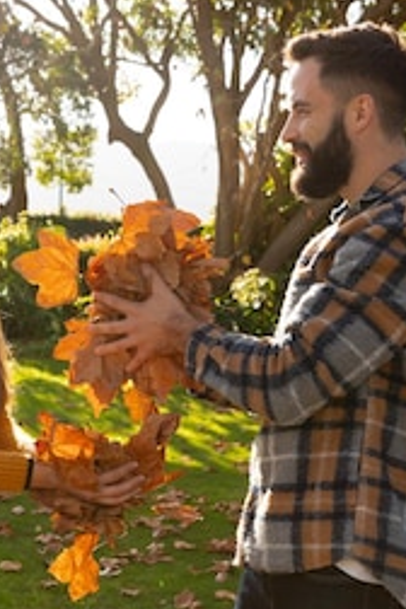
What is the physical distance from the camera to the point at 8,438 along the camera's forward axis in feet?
11.1

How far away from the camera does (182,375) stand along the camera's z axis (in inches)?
118

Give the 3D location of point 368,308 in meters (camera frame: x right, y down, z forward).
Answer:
(0.36, 0.01, 2.75)

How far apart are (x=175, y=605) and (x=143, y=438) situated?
4268 millimetres

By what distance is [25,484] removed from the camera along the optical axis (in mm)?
3120

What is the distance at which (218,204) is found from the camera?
74.8 feet

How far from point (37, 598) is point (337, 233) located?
4934 mm

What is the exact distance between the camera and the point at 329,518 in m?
2.84

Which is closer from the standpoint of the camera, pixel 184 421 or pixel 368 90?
pixel 368 90

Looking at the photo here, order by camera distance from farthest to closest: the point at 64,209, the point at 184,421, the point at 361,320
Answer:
1. the point at 64,209
2. the point at 184,421
3. the point at 361,320

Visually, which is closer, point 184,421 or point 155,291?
point 155,291

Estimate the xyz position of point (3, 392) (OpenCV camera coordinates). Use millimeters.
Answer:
(-545, 240, 3302)

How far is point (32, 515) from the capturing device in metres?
9.15

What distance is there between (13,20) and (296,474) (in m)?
30.4

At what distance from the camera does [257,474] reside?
312 cm

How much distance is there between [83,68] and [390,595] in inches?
1063

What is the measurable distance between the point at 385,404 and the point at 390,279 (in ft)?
0.97

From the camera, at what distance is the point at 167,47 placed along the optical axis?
27.3m

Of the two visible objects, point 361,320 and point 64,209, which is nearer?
point 361,320

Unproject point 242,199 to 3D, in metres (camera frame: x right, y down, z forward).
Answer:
(0.69, -1.85, 22.21)

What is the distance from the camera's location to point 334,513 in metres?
2.85

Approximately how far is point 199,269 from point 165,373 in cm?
29

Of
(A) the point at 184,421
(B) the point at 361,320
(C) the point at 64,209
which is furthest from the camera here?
(C) the point at 64,209
